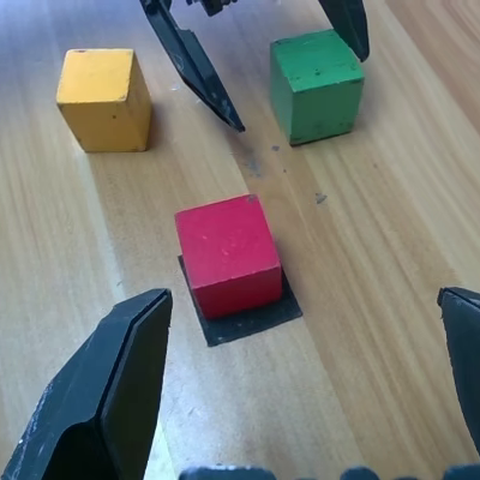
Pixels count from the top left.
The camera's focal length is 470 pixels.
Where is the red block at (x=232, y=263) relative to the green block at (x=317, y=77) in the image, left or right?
left

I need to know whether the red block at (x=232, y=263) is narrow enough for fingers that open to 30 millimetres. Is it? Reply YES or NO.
NO.

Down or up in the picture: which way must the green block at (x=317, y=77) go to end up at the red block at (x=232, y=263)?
down

